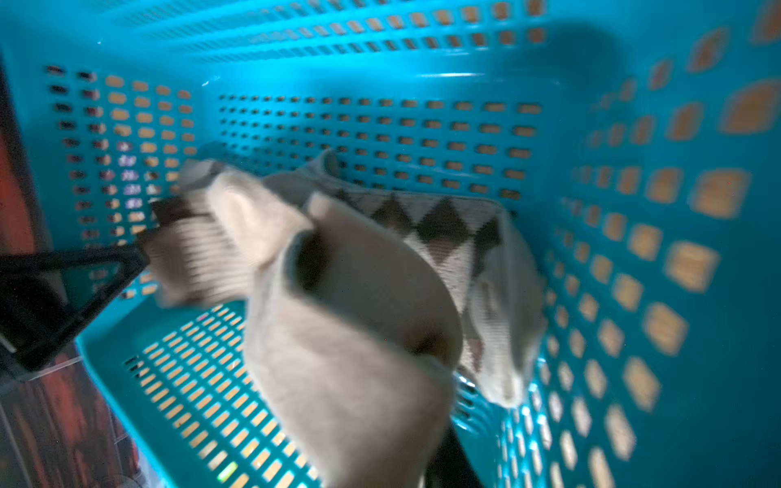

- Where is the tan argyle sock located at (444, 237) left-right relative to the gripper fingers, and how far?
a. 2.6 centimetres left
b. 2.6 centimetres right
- b
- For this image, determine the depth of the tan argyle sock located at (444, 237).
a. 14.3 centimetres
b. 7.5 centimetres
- a
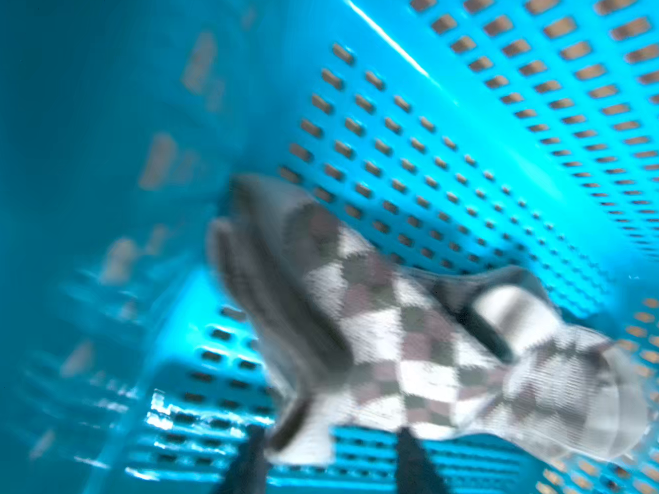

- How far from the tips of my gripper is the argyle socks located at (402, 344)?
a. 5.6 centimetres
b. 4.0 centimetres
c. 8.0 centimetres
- a
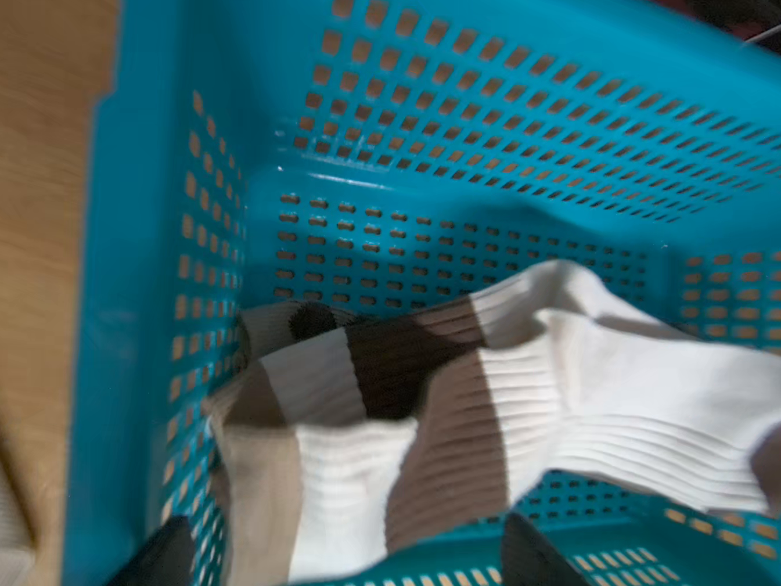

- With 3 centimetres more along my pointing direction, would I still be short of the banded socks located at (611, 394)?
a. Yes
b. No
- a
